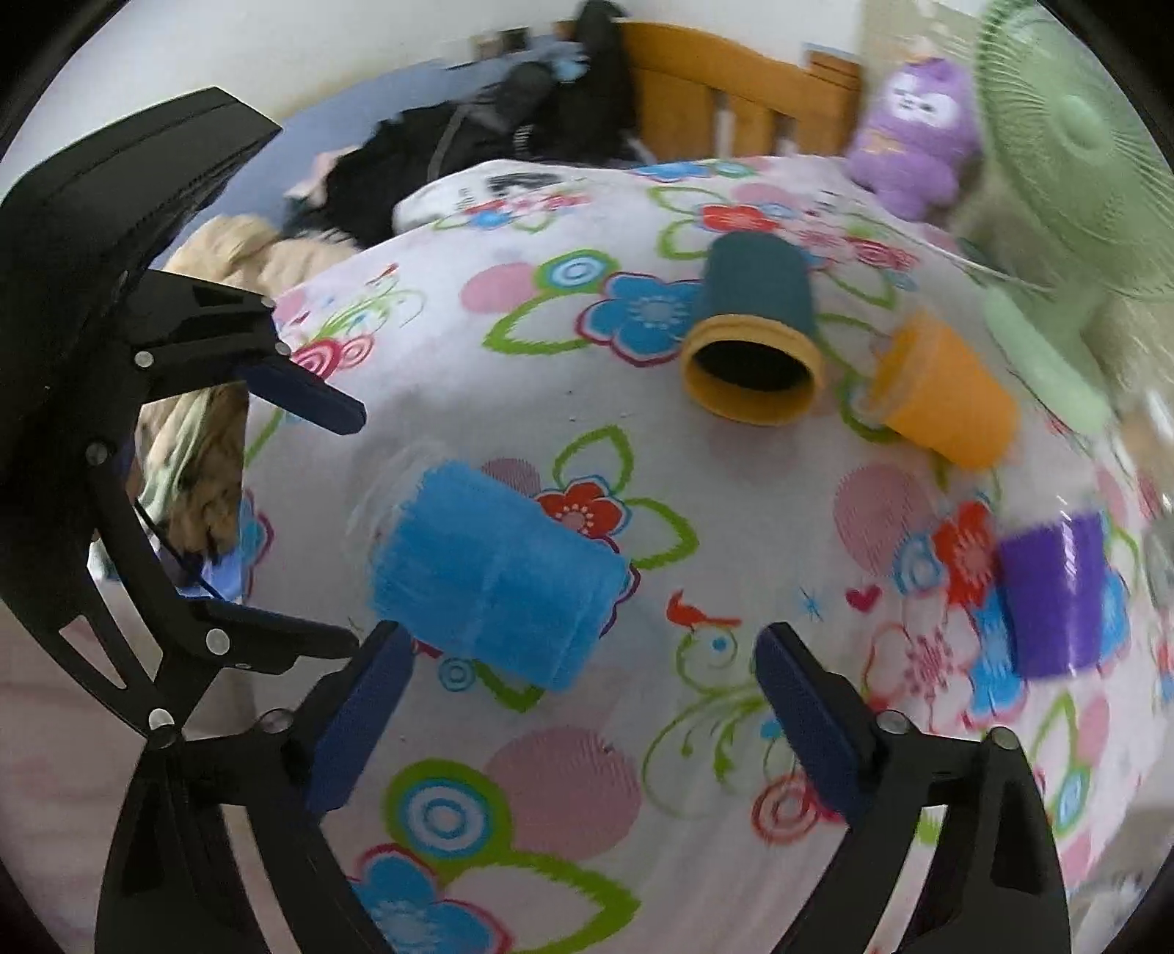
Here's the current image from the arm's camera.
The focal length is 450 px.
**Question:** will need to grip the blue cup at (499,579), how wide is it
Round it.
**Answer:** 7 centimeters

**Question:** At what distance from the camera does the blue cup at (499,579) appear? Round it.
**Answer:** 13 centimeters

